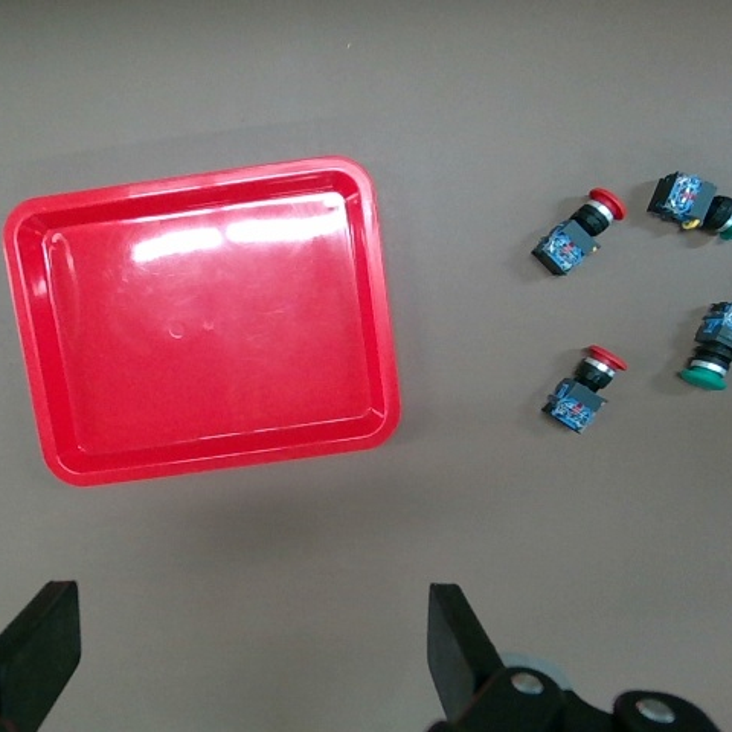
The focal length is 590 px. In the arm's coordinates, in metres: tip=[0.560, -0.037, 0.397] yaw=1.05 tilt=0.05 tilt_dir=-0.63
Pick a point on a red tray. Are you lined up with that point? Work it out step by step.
Red tray: pixel (205, 313)
Going straight down, the gripper lands at: (284, 379)
Error right in the picture ~ -0.074 m
Error up in the picture ~ 0.064 m
Picture right, in the arm's axes = (cos(yaw), sin(yaw)) = (cos(1.05), sin(1.05)) = (0.498, 0.867)
Picture up, in the arm's axes = (-sin(yaw), cos(yaw)) = (-0.867, 0.498)
Move = error right * picture right + error up * picture up = -0.074 * (0.498, 0.867) + 0.064 * (-0.867, 0.498) = (-0.092, -0.032) m
Goal = tip + move = (0.560, -0.037) + (-0.092, -0.032) = (0.468, -0.069) m
Distance to move = sqrt((-0.092)**2 + (-0.032)**2) = 0.097 m
Lined up (within 0.02 m)? 0.097 >= 0.02, so no
